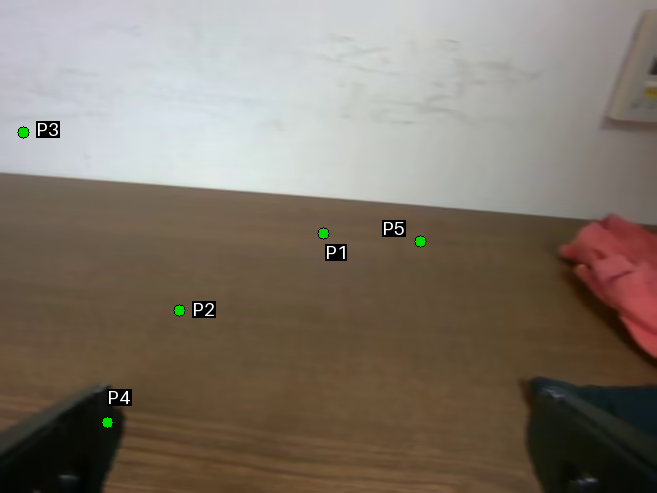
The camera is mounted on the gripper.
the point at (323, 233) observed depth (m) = 0.537
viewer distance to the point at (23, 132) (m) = 0.602
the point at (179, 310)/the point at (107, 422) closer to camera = point at (107, 422)
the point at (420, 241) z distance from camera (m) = 0.537
